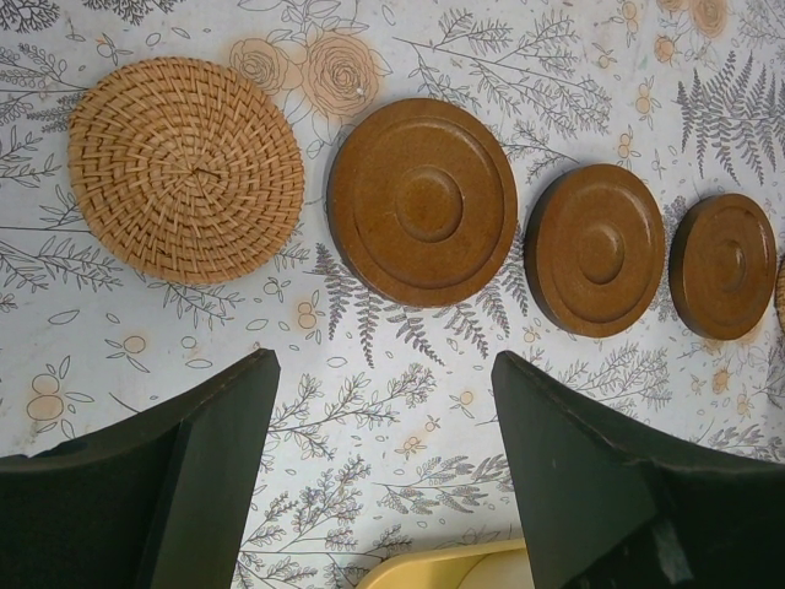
Q1. Is the woven coaster @ (187, 165) within 50 mm of the gripper's line of approach?
A1. Nope

Q2. Is the round dark-brown wooden coaster @ (595, 232) less than 440 mm away from the gripper tips or not?
A2. Yep

Q3. How much reach is still needed along the approach axis to get level with the woven coaster @ (187, 165), in millimetres?
A3. ~98 mm

Q4. Distance, please: fingertips to the yellow tray @ (437, 569). Measure in millimetres.
A4. ~191 mm

